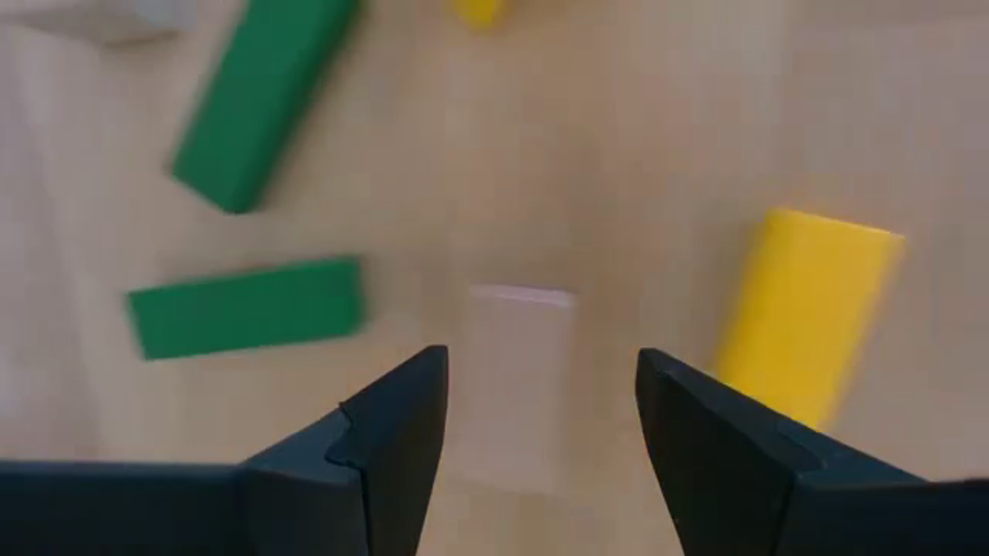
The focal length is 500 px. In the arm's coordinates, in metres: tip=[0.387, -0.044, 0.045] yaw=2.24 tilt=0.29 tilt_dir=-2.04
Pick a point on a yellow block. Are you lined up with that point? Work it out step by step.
Yellow block: at (804, 315)
Spot straight below the gripper: (553, 318)
Error right in the image ~ 0.076 m
Error up in the image ~ 0.005 m
Image right, in the arm's axes = (cos(yaw), sin(yaw)) = (cos(2.24), sin(2.24)) = (-0.620, 0.784)
Image up, in the arm's axes = (-sin(yaw), cos(yaw)) = (-0.784, -0.620)
Move = error right * image right + error up * image up = 0.076 * (-0.620, 0.784) + 0.005 * (-0.784, -0.620) = (-0.051, 0.056) m
Goal = tip + move = (0.387, -0.044) + (-0.051, 0.056) = (0.336, 0.012) m
Length of the move = sqrt((-0.051)**2 + 0.056**2) = 0.076 m
Lined up (within 0.02 m)? 0.076 >= 0.02, so no
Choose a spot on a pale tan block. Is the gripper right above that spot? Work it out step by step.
Pale tan block: at (513, 363)
Spot straight below the gripper: (553, 318)
Error right in the image ~ -0.014 m
Error up in the image ~ -0.017 m
Image right, in the arm's axes = (cos(yaw), sin(yaw)) = (cos(2.24), sin(2.24)) = (-0.620, 0.784)
Image up, in the arm's axes = (-sin(yaw), cos(yaw)) = (-0.784, -0.620)
Move = error right * image right + error up * image up = -0.014 * (-0.620, 0.784) + (-0.017) * (-0.784, -0.620) = (0.022, 0.000) m
Goal = tip + move = (0.387, -0.044) + (0.022, 0.000) = (0.409, -0.044) m
Length of the move = sqrt(0.022**2 + 0.000**2) = 0.022 m
Lined up (within 0.02 m)? 0.022 >= 0.02, so no
